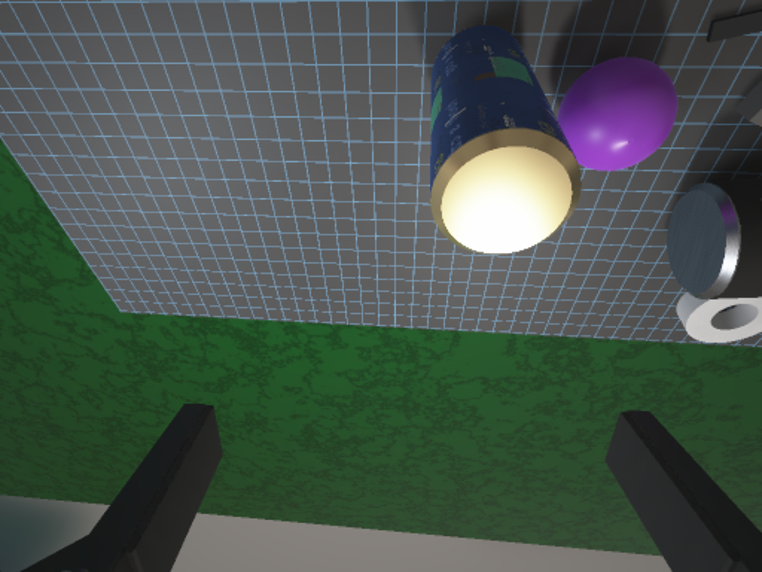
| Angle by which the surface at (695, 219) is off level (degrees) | 90 |
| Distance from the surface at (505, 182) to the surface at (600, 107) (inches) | 4.1 |
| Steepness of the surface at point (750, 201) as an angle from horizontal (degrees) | 76 |
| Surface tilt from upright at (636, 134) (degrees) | 83 |
